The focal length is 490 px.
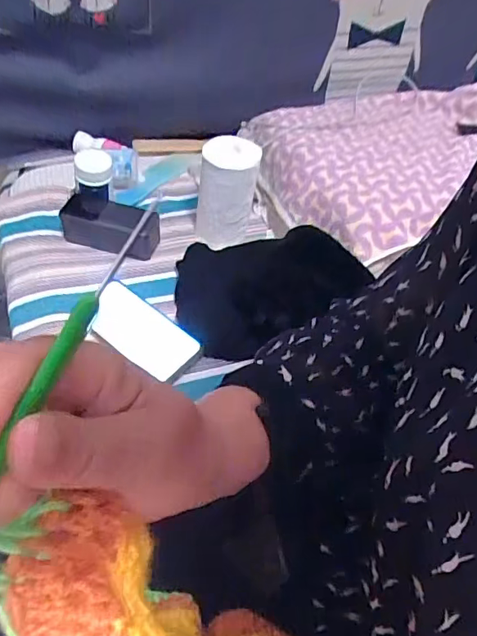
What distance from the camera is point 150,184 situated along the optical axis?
0.83m

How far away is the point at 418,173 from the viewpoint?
72.6 cm

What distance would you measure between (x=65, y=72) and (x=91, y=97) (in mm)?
60

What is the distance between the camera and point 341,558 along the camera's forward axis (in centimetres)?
33.5

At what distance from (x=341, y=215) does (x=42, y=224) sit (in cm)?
43.9

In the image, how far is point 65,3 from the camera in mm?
771

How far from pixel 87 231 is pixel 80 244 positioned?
0.03 meters

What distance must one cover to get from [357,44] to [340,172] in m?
0.49

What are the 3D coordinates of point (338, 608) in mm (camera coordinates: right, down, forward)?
(66, 191, 319)

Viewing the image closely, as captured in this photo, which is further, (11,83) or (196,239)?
(11,83)

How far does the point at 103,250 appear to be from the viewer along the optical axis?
2.309ft

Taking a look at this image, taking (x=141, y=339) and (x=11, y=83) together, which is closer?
(x=141, y=339)

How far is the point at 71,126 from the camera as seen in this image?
921mm

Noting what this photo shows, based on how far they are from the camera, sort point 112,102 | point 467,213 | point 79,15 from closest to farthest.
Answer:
point 467,213, point 79,15, point 112,102

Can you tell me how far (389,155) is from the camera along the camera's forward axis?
769 millimetres

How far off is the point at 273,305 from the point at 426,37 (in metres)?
0.82

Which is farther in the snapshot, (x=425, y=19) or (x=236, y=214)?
(x=425, y=19)

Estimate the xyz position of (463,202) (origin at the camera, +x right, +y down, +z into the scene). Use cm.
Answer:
(11.9, -6.1, 26.9)

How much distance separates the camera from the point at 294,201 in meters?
0.73

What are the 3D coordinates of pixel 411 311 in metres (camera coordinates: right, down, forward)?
(0.101, -0.004, 0.292)

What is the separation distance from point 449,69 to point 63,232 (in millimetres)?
938

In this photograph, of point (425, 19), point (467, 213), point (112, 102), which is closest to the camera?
point (467, 213)

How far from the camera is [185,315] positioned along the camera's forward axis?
0.60 meters
